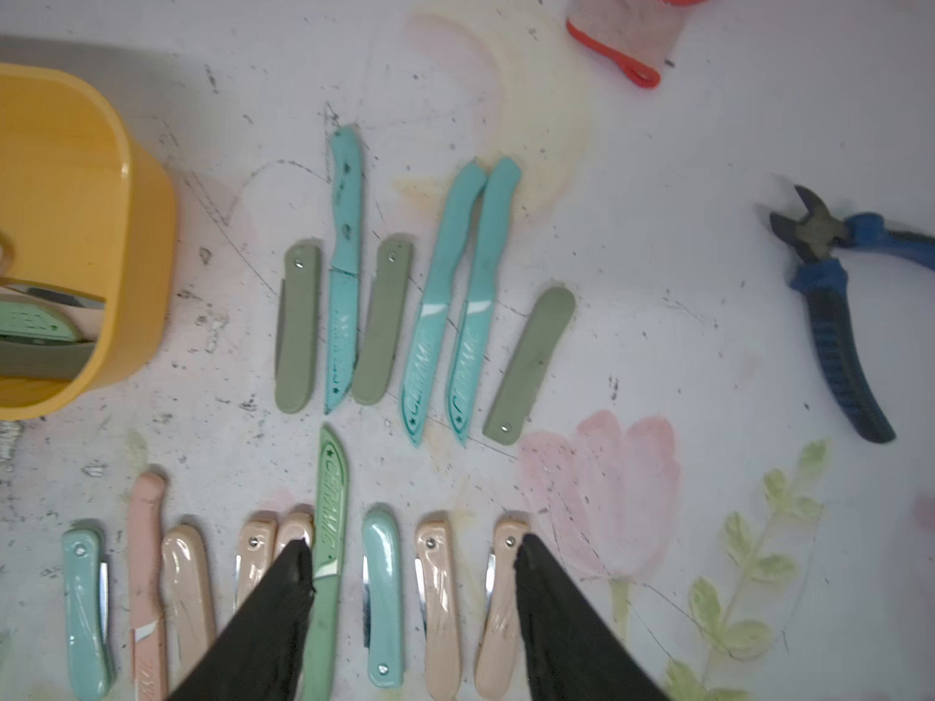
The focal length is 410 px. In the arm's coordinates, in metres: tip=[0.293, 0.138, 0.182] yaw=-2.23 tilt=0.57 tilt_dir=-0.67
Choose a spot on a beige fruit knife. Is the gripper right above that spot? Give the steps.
Beige fruit knife: pixel (435, 555)
Going straight down, the gripper lands at: (408, 445)
Error right in the picture ≈ 0.017 m
Error up in the picture ≈ -0.061 m
Picture right, in the arm's axes = (cos(yaw), sin(yaw)) = (cos(-2.23), sin(-2.23)) = (-0.612, -0.790)
Picture up, in the arm's axes = (-sin(yaw), cos(yaw)) = (0.790, -0.612)
Move = error right × picture right + error up × picture up = 0.017 × (-0.612, -0.790) + (-0.061) × (0.790, -0.612) = (-0.059, 0.024) m
New position = tip + move = (0.293, 0.138) + (-0.059, 0.024) = (0.234, 0.162) m
Distance to move = √((-0.059)² + 0.024²) = 0.064 m
Lined up (within 0.02 m)? 0.064 ≥ 0.02, so no
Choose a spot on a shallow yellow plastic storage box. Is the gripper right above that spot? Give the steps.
Shallow yellow plastic storage box: pixel (15, 133)
Going straight down, the gripper lands at: (408, 445)
Error right in the picture ≈ -0.254 m
Error up in the picture ≈ 0.185 m
Picture right, in the arm's axes = (cos(yaw), sin(yaw)) = (cos(-2.23), sin(-2.23)) = (-0.612, -0.790)
Picture up, in the arm's axes = (-sin(yaw), cos(yaw)) = (0.790, -0.612)
Move = error right × picture right + error up × picture up = -0.254 × (-0.612, -0.790) + 0.185 × (0.790, -0.612) = (0.302, 0.087) m
New position = tip + move = (0.293, 0.138) + (0.302, 0.087) = (0.595, 0.225) m
Distance to move = √(0.302² + 0.087²) = 0.314 m
Lined up (within 0.02 m)? 0.314 ≥ 0.02, so no
